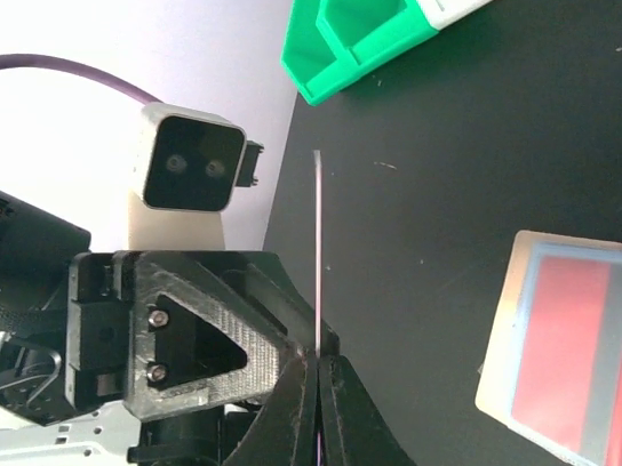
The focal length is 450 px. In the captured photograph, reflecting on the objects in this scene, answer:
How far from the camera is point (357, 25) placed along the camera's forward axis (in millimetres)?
432

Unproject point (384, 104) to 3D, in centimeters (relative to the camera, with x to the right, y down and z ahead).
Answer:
(7.3, -12.7, 43.9)

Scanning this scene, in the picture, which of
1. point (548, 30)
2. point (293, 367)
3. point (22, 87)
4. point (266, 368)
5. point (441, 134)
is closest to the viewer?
point (293, 367)

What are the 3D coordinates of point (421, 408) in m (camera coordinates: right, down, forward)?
(0.075, 0.119, 0.307)

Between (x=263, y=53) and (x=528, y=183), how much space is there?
1.961 feet

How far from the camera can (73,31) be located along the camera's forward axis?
0.642 m

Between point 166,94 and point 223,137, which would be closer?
point 223,137

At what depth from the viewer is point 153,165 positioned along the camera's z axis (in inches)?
7.18

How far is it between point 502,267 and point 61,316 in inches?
9.78

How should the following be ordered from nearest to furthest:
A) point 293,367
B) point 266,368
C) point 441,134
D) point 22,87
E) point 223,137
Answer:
point 293,367
point 266,368
point 223,137
point 441,134
point 22,87

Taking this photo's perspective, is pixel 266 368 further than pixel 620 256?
No

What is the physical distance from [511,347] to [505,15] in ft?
0.732

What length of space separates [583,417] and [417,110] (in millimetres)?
264

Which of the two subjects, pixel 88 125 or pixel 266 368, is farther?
pixel 88 125

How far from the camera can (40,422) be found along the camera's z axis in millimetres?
290

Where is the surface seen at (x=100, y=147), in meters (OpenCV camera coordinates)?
(-0.318, -0.129, 0.667)

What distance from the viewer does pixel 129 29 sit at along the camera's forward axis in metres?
0.669

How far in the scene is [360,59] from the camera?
0.424m

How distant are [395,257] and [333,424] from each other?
12.27 inches

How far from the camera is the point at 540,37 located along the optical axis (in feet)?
0.896

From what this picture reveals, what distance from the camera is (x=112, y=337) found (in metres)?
0.181

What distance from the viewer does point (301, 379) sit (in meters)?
0.081

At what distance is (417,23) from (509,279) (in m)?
0.207
